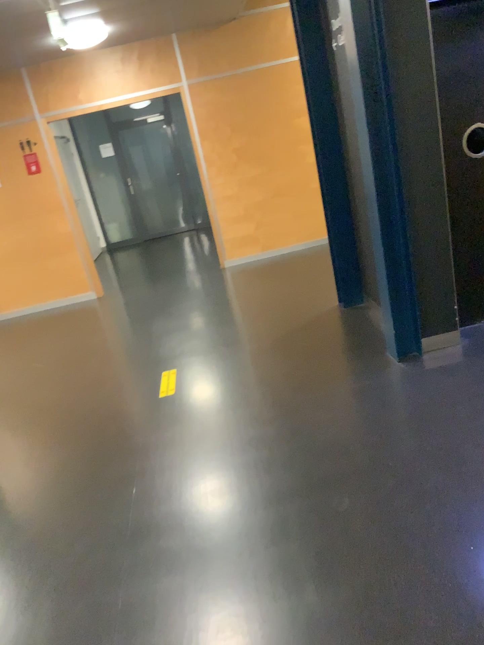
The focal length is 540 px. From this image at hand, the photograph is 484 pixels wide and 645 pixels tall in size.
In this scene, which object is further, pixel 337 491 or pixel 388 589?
pixel 337 491

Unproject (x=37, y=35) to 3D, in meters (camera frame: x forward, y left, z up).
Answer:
(4.47, 1.69, 2.33)

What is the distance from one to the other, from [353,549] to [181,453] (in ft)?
3.54

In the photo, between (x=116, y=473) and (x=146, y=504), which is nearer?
(x=146, y=504)

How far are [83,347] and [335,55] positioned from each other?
3027 mm

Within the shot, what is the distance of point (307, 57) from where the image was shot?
3688 millimetres

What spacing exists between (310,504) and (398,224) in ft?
5.23

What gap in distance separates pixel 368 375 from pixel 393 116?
140cm

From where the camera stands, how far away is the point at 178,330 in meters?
4.50

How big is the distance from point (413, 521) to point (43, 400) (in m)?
2.68

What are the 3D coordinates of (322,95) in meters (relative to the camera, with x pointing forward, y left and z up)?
(3.74, -0.57, 1.53)

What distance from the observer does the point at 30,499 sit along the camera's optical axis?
261cm

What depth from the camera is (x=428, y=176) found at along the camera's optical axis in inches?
113

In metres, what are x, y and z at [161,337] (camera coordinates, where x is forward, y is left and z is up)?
(4.41, 0.65, -0.18)

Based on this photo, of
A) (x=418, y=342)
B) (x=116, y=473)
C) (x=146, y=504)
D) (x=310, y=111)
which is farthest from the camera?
(x=310, y=111)

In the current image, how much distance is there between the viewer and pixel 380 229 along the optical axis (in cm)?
296

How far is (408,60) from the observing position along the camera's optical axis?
2.71m

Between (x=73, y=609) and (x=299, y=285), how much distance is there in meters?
3.53

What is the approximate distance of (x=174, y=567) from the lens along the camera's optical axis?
6.50 feet

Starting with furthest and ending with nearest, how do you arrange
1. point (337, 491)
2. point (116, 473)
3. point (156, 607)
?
point (116, 473) > point (337, 491) > point (156, 607)

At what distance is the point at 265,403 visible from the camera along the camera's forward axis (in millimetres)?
3020

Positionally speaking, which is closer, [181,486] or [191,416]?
[181,486]

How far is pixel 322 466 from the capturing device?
7.73 ft
